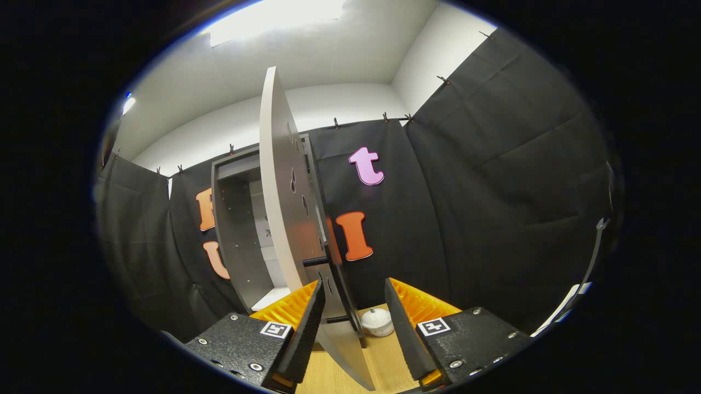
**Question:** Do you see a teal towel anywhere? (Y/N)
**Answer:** N

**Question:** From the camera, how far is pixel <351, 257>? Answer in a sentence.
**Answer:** It's about 90.7 cm away.

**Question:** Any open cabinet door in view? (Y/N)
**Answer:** Y

